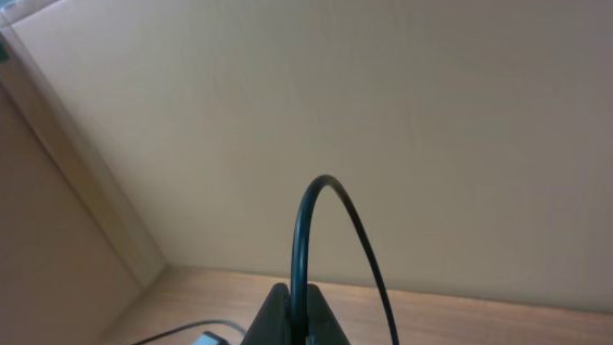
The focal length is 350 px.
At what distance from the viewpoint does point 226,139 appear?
74.0cm

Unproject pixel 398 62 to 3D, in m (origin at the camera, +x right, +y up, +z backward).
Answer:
(0.136, 0.163, -0.525)

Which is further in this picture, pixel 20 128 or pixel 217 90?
pixel 20 128

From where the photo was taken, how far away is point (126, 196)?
101.2 cm

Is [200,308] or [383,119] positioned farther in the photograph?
[200,308]

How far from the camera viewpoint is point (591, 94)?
0.458 m

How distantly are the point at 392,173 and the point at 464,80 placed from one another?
198 millimetres

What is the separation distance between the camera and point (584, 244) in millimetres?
572

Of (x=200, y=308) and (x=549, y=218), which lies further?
(x=200, y=308)

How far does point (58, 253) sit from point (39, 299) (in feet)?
0.378

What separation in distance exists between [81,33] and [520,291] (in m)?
1.025

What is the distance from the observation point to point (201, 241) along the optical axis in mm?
994

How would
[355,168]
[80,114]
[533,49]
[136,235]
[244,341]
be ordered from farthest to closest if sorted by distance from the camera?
[136,235], [80,114], [355,168], [533,49], [244,341]

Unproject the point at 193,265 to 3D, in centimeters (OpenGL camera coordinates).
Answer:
(-35.0, -28.8, -108.1)

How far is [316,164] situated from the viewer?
0.687 metres

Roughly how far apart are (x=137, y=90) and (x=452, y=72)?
2.082ft

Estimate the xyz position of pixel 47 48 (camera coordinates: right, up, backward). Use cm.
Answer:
(-60.4, 28.9, -79.5)

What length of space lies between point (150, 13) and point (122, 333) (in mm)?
819

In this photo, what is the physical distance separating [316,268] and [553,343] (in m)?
0.478

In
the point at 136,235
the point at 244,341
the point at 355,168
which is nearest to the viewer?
the point at 244,341

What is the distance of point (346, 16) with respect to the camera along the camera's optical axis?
1.693 feet

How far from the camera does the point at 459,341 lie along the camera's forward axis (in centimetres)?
64.7

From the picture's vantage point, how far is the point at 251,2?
0.557 m
